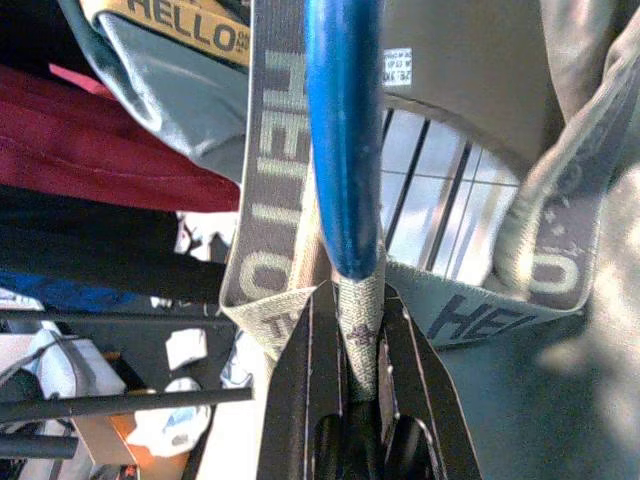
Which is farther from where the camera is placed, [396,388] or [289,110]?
[289,110]

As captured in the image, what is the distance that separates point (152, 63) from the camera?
30.8 centimetres

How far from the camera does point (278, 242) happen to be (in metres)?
0.127

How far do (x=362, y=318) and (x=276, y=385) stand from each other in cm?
1.9

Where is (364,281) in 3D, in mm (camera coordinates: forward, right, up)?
(73, 7, -8)

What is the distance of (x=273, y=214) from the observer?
0.129 m

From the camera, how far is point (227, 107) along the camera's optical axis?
0.347 m

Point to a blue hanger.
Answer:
(342,140)

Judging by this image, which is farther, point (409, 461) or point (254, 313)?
point (254, 313)

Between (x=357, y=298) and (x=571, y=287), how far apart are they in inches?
3.90

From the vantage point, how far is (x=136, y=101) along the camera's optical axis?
0.303 metres

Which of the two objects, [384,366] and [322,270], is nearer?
[384,366]

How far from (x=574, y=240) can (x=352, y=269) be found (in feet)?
0.357

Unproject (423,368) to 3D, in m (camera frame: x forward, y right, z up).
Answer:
(0.073, 0.018, -0.023)

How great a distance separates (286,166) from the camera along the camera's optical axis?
13.1 centimetres

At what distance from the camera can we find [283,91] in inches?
5.26

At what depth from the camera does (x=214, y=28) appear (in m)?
0.327
